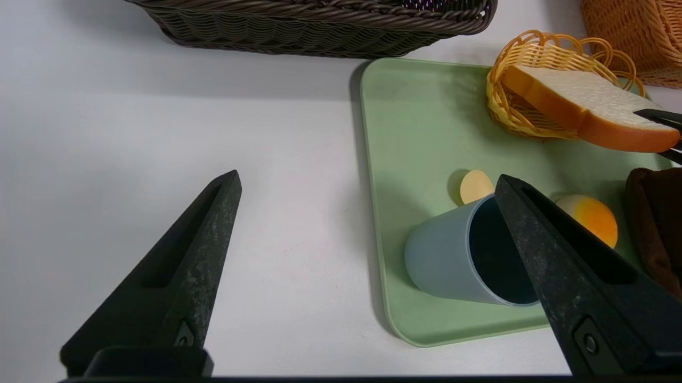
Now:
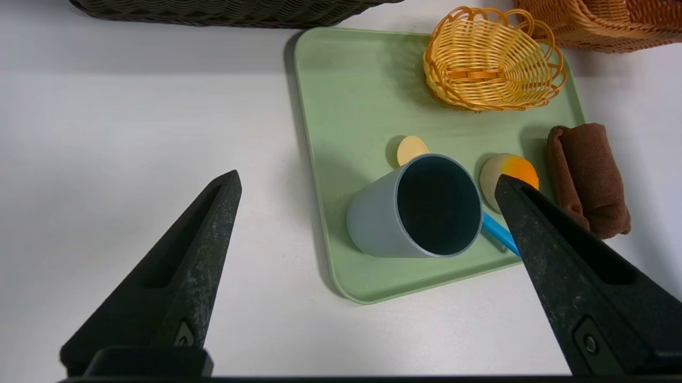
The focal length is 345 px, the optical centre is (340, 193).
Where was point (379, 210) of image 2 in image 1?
[446, 247]
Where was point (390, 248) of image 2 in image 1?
[455, 288]
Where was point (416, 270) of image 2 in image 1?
[478, 315]
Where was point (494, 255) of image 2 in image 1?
hidden
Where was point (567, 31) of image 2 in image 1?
[653, 67]
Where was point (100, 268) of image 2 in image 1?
hidden
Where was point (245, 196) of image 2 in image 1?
[303, 221]
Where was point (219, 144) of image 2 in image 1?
[282, 167]
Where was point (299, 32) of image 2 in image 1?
[366, 62]
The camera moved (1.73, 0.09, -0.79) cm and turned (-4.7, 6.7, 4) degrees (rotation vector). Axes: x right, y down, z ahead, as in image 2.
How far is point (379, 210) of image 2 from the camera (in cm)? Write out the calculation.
In image 1: (446, 247)
Lens distortion: small
Corrected for the turn = (446, 247) rotated by (4.7, -6.7, -4) degrees = (405, 211)
Shift in x = 405 - 379 = 26 px
Pixels from centre = 405 - 340 = 65 px
Depth = (focal length · move right - pixels from centre · move ahead) / shift = (345 · 1.73 - 65 · (-0.79)) / 26 = (596.85 - (-51.35)) / 26 = 648.2 / 26 = 24.9 cm
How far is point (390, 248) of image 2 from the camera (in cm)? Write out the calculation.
In image 1: (455, 288)
Lens distortion: small
Corrected for the turn = (455, 288) rotated by (4.7, -6.7, -4) degrees = (415, 249)
Shift in x = 415 - 390 = 25 px
Pixels from centre = 415 - 340 = 75 px
Depth = (focal length · move right - pixels from centre · move ahead) / shift = (345 · 1.73 - 75 · (-0.79)) / 25 = (596.85 - (-59.25)) / 25 = 656.1 / 25 = 26.2 cm
